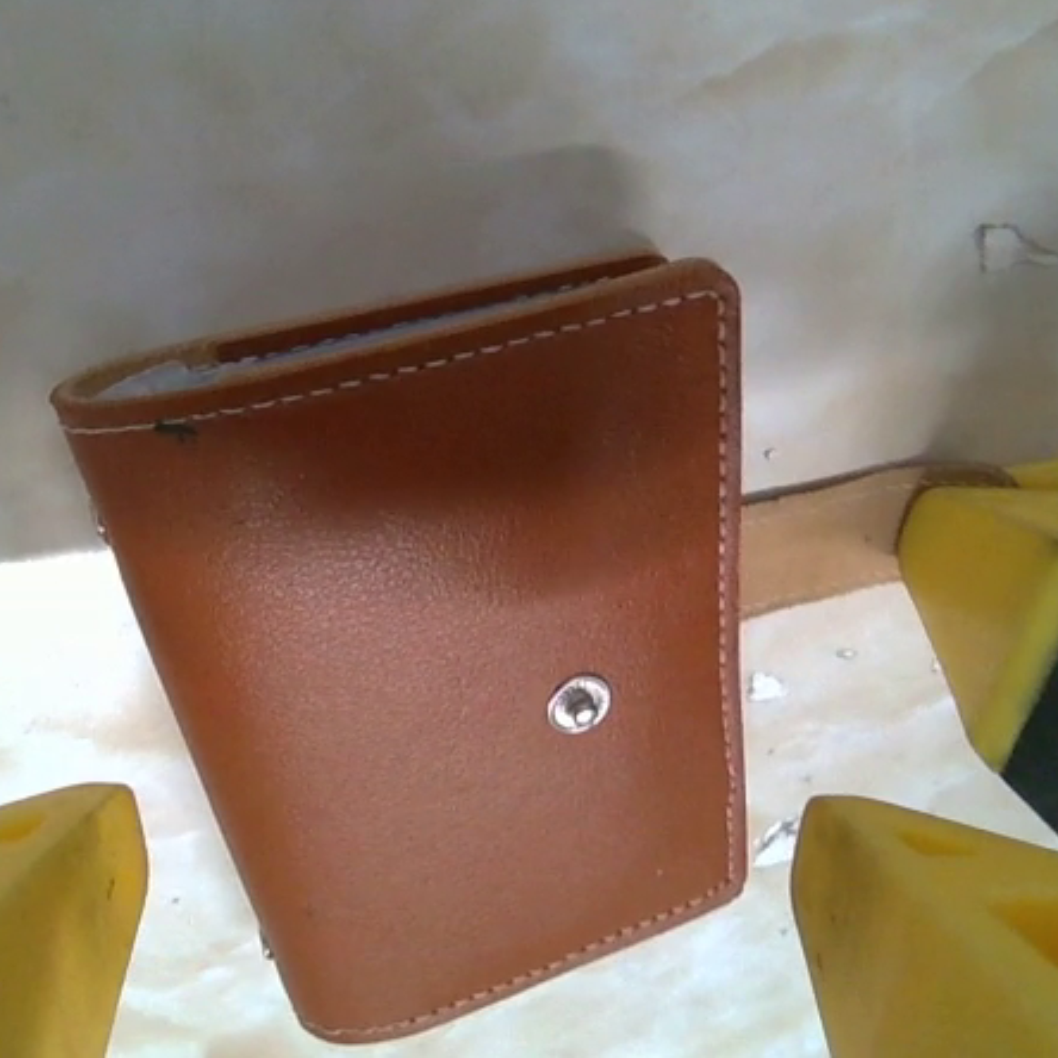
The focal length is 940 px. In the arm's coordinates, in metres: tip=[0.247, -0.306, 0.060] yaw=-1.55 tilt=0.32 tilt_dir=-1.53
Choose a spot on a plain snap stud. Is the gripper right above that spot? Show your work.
Plain snap stud: pixel (582, 701)
Spot straight below the gripper: (411, 698)
Gap right in the image ≈ 0.023 m
Gap up in the image ≈ -0.005 m
Image right, in the arm's axes = (cos(yaw), sin(yaw)) = (cos(-1.55), sin(-1.55)) = (0.021, -1.000)
Image up, in the arm's axes = (-sin(yaw), cos(yaw)) = (1.000, 0.021)
Move = gap right × image right + gap up × image up = 0.023 × (0.021, -1.000) + (-0.005) × (1.000, 0.021) = (-0.005, -0.023) m
Goal = tip + move = (0.247, -0.306) + (-0.005, -0.023) = (0.242, -0.329) m
Distance to move = √((-0.005)² + (-0.023)²) = 0.024 m
Lined up (within 0.02 m)? 0.024 ≥ 0.02, so no
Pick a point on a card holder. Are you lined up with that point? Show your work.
Card holder: pixel (422, 534)
Spot straight below the gripper: (411, 698)
Gap right in the image ≈ 0.002 m
Gap up in the image ≈ 0.022 m
Image right, in the arm's axes = (cos(yaw), sin(yaw)) = (cos(-1.55), sin(-1.55)) = (0.021, -1.000)
Image up, in the arm's axes = (-sin(yaw), cos(yaw)) = (1.000, 0.021)
Move = gap right × image right + gap up × image up = 0.002 × (0.021, -1.000) + 0.022 × (1.000, 0.021) = (0.022, -0.002) m
Goal = tip + move = (0.247, -0.306) + (0.022, -0.002) = (0.269, -0.308) m
Distance to move = √(0.022² + (-0.002)²) = 0.022 m
Lined up (within 0.02 m)? 0.022 ≥ 0.02, so no
